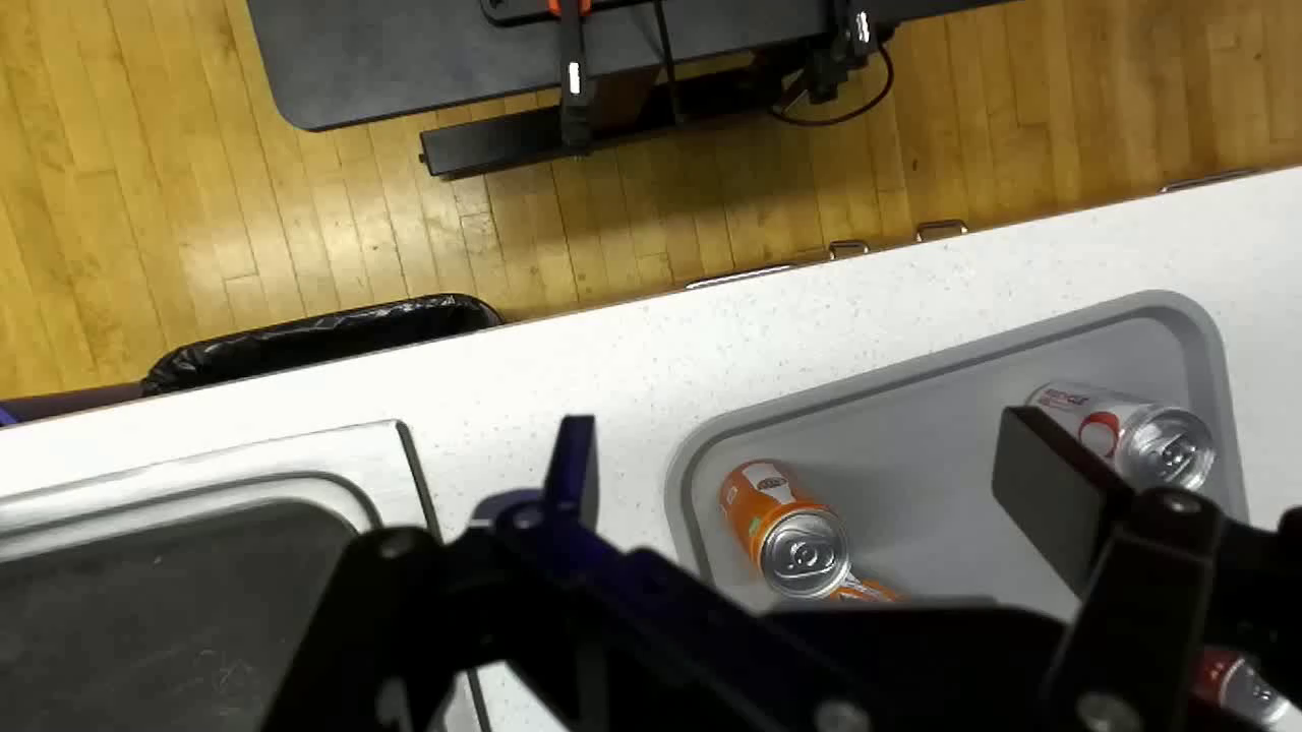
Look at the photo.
**Question:** gripper aperture needed for the can at (784, 525)?
**Answer:** 2.0 inches.

